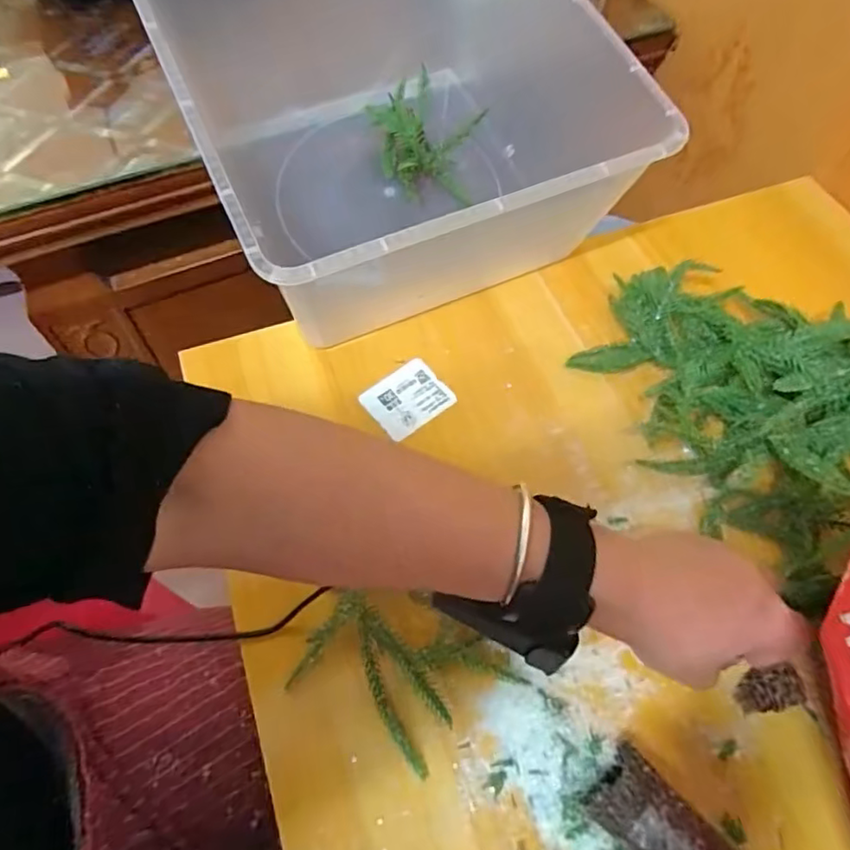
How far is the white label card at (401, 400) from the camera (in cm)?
45.2
